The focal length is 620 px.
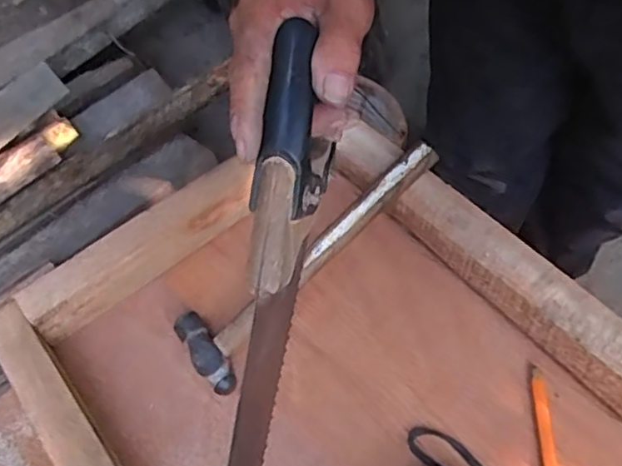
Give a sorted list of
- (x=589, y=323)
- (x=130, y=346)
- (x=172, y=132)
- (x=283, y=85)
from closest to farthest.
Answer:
(x=283, y=85) → (x=589, y=323) → (x=130, y=346) → (x=172, y=132)

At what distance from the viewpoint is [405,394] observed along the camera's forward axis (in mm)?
556

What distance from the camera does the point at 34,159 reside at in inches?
36.44

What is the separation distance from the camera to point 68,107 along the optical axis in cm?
106.4

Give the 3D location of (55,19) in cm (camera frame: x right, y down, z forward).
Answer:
(-46.8, -39.1, 108.5)

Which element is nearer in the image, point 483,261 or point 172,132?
point 483,261

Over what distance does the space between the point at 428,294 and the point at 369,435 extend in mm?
140

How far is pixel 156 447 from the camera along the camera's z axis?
53.5cm

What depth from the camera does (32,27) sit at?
107.0cm

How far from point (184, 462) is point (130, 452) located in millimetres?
47

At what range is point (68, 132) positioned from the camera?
0.989 m

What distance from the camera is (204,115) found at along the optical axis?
1.253m

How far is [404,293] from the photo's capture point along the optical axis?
0.599 m

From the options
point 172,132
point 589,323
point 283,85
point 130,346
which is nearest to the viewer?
point 283,85

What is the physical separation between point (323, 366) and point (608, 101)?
37.3 centimetres

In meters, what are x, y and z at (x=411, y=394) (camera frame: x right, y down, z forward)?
(0.087, 0.138, 0.557)

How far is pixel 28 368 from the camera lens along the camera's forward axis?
50.6 centimetres

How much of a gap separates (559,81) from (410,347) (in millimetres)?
295

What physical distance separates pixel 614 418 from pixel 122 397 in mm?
417

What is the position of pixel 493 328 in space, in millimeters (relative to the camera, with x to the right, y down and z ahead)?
(167, 85, 582)

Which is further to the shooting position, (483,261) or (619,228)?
(619,228)

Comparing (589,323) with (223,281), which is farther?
(223,281)

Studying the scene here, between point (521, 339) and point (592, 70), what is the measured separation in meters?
0.258
